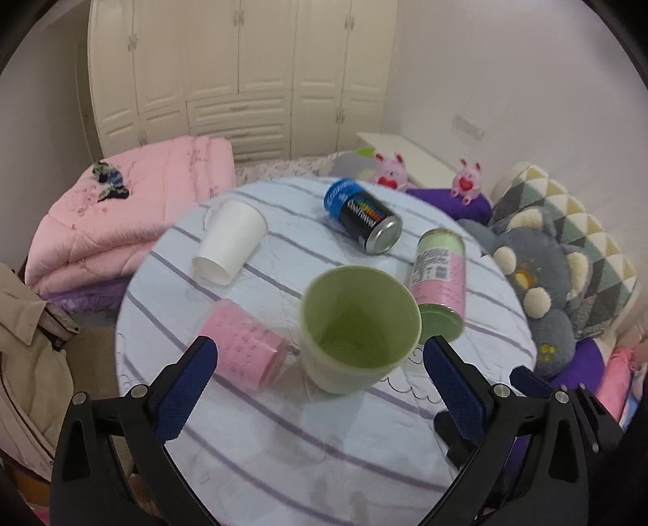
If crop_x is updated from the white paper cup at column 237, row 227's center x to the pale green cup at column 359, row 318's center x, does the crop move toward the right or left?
right
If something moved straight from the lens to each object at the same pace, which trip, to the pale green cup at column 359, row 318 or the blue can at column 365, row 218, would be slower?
the blue can
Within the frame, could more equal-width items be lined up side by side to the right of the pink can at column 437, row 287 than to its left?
no
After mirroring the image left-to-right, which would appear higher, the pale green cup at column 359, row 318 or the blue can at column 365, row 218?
the blue can
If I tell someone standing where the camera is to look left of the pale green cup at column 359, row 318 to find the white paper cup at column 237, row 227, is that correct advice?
yes
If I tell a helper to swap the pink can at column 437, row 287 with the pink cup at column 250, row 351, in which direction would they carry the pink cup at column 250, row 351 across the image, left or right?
right
